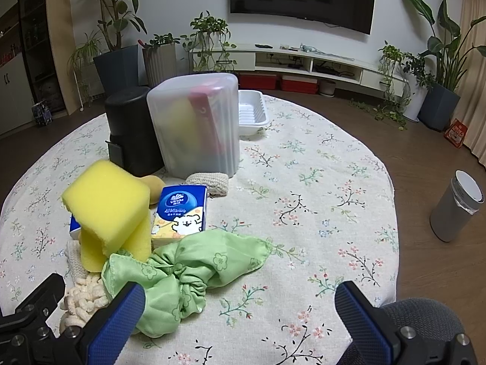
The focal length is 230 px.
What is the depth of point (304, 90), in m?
1.859
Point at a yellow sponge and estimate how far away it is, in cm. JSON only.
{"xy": [107, 199], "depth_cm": 15.8}
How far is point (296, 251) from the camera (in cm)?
22.8
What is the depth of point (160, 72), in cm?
156.3
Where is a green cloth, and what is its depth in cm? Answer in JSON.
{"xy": [176, 274], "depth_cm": 17.1}
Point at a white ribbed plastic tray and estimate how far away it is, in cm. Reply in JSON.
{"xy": [252, 115], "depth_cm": 44.5}
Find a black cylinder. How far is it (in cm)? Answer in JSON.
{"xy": [132, 147], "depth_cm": 27.4}
